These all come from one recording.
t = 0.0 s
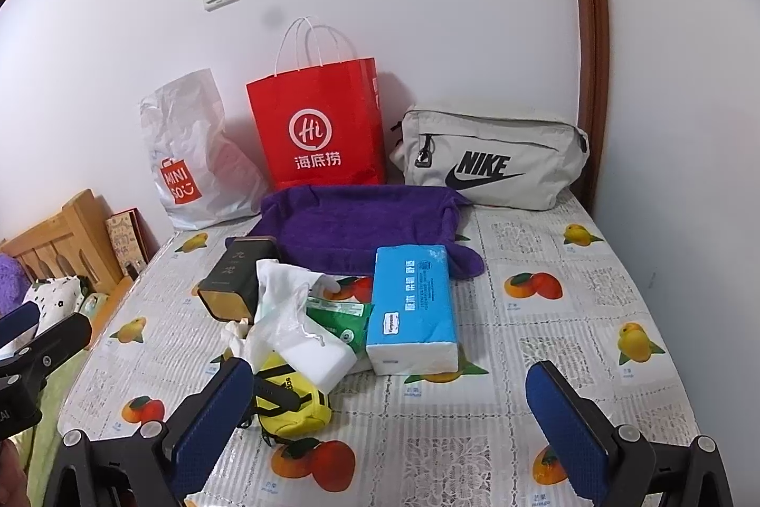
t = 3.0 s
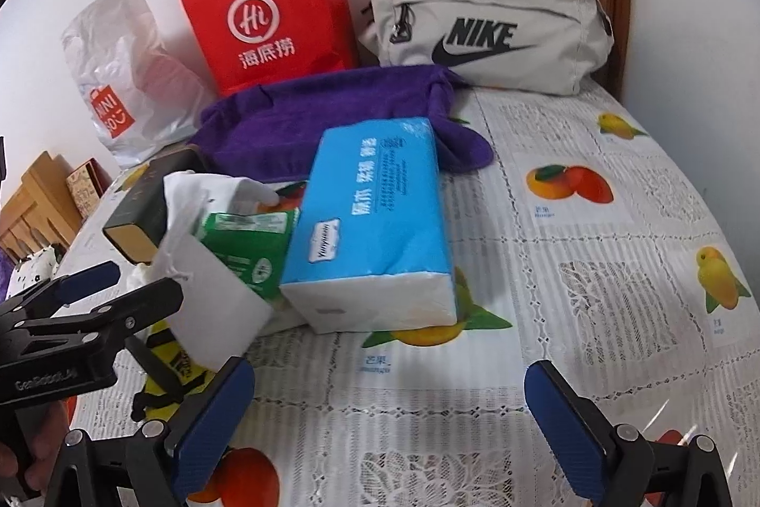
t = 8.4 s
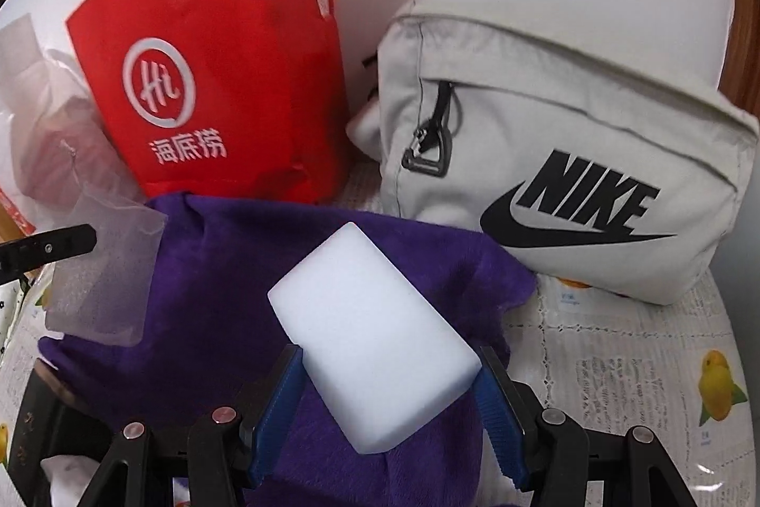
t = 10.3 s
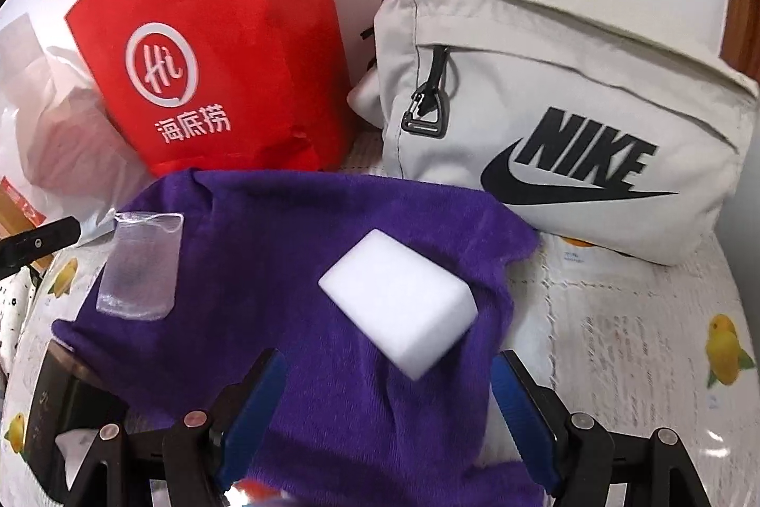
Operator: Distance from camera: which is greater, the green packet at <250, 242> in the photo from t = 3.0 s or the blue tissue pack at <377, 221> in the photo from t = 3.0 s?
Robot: The green packet
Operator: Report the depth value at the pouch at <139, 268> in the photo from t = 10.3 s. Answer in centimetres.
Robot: About 23.2 centimeters
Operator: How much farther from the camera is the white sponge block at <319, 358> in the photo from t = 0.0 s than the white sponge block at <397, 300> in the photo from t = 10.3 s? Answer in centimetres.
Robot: 13.0 centimeters
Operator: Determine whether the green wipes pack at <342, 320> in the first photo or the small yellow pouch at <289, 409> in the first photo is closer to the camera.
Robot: The small yellow pouch
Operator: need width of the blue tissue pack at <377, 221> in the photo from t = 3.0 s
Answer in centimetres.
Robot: About 8.3 centimeters
